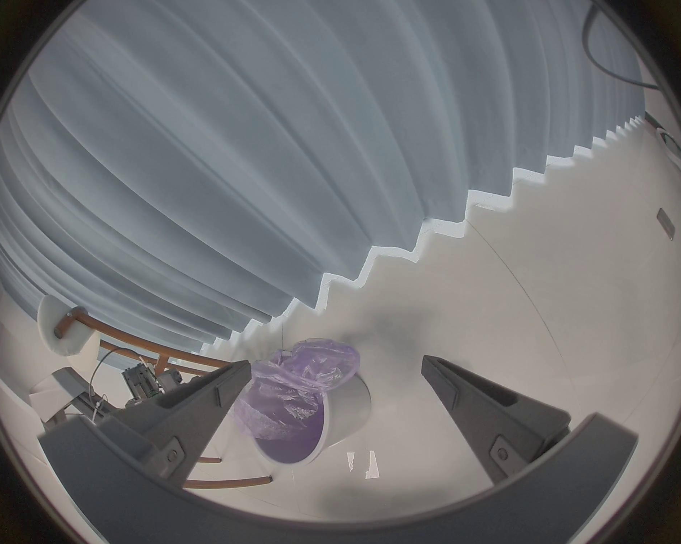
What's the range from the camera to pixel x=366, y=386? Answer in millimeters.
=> 449
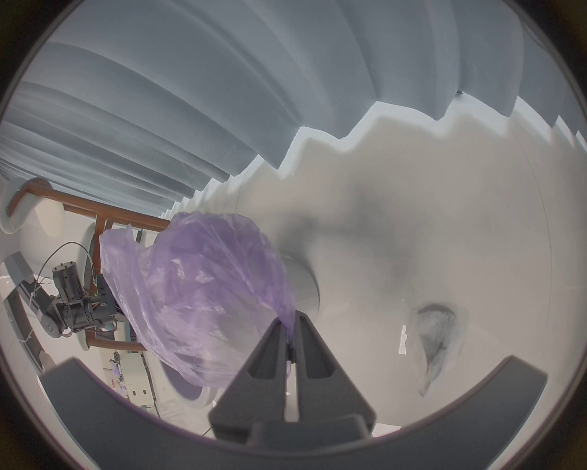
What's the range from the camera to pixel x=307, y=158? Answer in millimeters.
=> 371
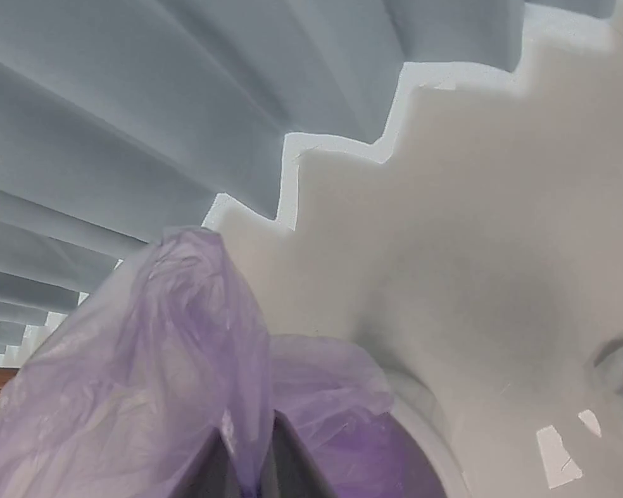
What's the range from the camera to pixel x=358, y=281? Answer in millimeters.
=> 414
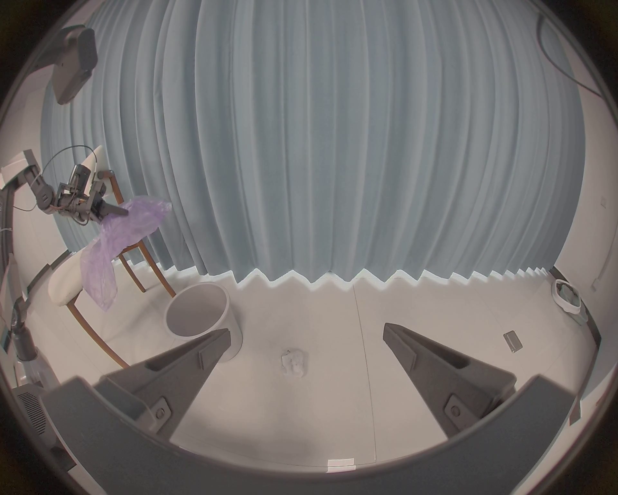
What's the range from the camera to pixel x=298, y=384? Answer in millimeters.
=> 441
